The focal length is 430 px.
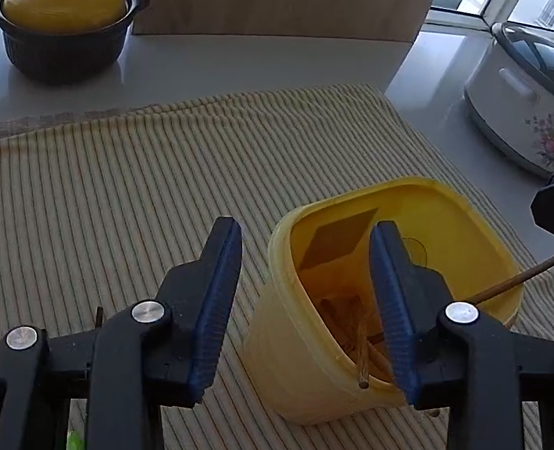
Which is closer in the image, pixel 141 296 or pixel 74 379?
pixel 74 379

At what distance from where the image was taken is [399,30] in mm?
728

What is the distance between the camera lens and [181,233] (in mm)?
358

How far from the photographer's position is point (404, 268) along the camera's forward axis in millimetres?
96

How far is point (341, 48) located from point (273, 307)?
21.97 inches

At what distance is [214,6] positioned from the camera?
53.2cm

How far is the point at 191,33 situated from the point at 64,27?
0.23 m

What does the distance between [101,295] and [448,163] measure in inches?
17.69

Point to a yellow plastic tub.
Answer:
(470, 234)

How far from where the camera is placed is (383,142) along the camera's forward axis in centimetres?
51.7

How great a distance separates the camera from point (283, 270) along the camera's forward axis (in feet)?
0.65

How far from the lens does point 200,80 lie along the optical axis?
19.57 inches

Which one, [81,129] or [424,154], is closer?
[81,129]

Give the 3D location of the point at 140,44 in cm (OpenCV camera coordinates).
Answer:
(-18.2, -22.8, 50.6)

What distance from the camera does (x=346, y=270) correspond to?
31.9 centimetres

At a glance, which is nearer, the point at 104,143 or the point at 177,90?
the point at 104,143

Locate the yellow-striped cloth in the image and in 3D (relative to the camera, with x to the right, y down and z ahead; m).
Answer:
[24,213], at (-0.209, 0.001, 0.315)

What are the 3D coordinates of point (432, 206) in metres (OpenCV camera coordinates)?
(0.104, -0.010, 0.277)

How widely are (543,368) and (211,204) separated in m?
0.34
